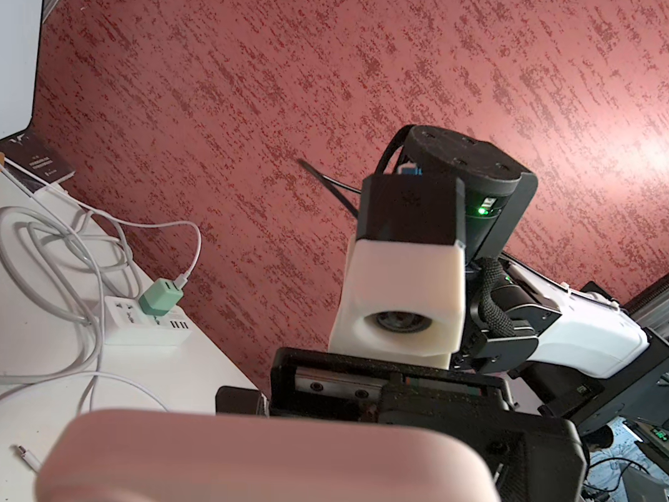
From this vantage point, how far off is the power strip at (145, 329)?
I'd estimate 51 centimeters.

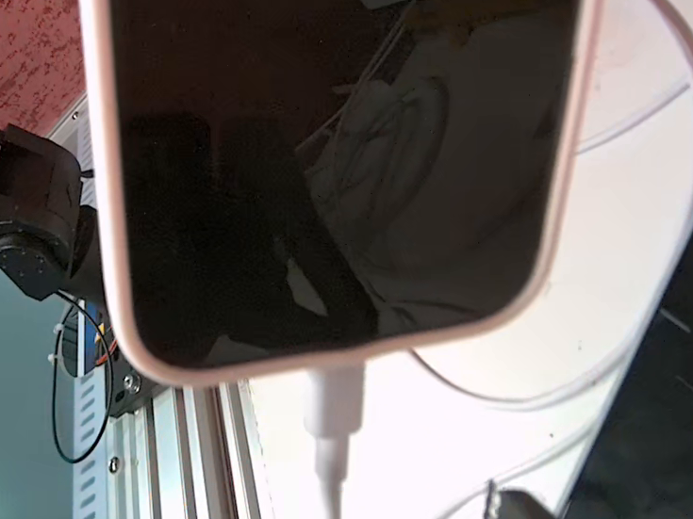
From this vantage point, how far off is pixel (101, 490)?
I'd estimate 43 centimeters.

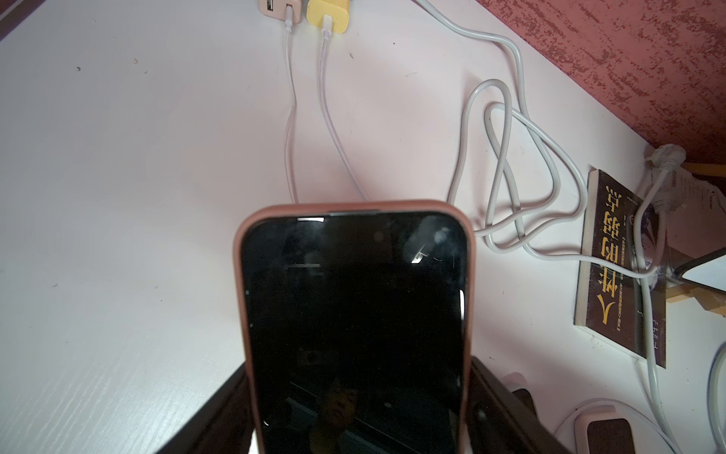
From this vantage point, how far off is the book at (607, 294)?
I'd estimate 31 centimeters.

